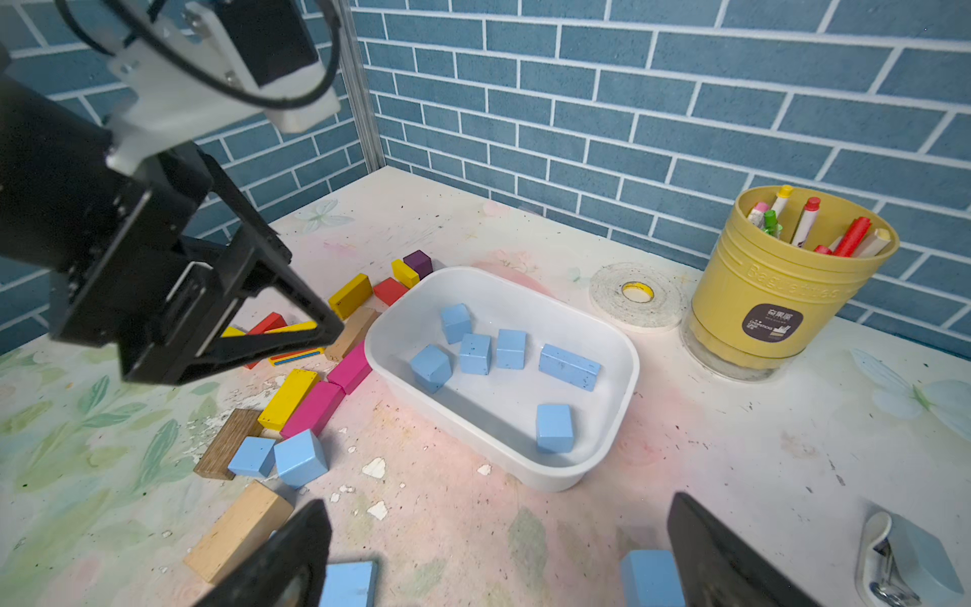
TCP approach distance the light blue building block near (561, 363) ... 0.24 meters
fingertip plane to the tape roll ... 0.37 meters
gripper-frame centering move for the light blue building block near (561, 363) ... 0.07 meters right and 0.12 meters down
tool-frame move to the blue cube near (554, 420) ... 0.06 meters right, 0.13 meters down and 0.18 meters forward
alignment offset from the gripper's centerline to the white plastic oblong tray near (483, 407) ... 0.01 meters left and 0.15 meters down
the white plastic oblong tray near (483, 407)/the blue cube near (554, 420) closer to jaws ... the blue cube
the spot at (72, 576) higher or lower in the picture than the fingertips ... lower
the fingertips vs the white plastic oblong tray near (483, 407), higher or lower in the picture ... lower
